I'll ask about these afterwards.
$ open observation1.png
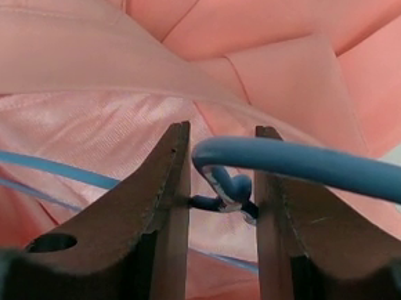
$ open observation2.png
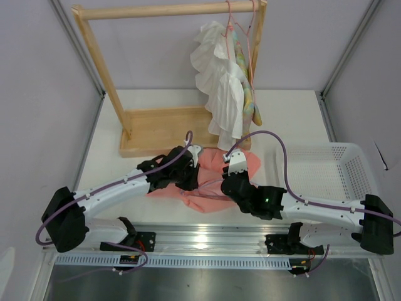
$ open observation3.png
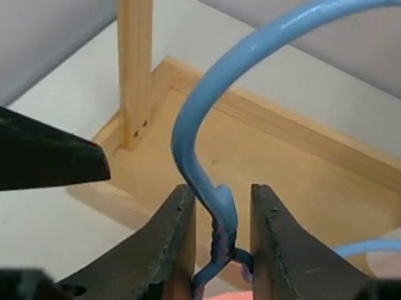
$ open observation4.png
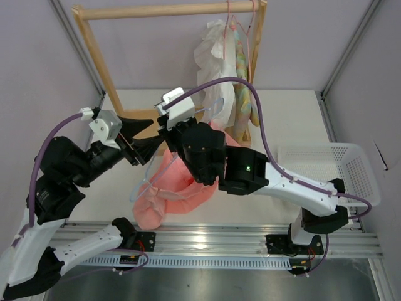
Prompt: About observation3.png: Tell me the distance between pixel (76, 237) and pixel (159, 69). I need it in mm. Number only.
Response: 250

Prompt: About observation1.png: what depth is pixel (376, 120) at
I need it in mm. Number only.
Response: 300

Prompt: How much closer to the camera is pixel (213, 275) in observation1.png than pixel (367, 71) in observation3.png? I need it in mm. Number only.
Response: 548

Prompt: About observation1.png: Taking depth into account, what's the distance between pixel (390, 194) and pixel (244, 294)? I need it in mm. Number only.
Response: 209

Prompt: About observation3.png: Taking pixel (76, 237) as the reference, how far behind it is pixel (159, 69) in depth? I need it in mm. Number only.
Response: 105

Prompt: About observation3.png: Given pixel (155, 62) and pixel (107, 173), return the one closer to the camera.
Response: pixel (107, 173)

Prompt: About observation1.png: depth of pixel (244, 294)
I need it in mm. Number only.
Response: 287

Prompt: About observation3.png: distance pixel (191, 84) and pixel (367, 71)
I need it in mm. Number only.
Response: 286

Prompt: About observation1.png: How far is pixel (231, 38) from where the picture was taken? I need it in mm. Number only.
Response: 292

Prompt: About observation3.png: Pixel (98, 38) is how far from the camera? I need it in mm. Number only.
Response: 815

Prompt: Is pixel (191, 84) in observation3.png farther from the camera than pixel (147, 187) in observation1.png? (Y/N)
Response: Y

